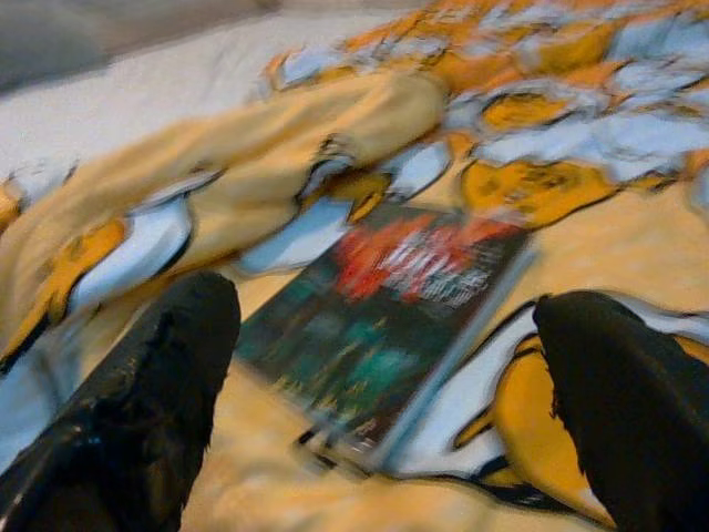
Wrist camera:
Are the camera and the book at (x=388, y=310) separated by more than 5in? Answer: Yes.
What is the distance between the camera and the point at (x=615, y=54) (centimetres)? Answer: 63.8
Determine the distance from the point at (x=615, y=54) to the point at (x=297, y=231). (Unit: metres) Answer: 0.558
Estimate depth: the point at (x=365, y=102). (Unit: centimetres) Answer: 44.4
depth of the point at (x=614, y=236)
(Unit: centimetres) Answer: 31.1
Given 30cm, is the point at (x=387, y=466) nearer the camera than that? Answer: Yes.
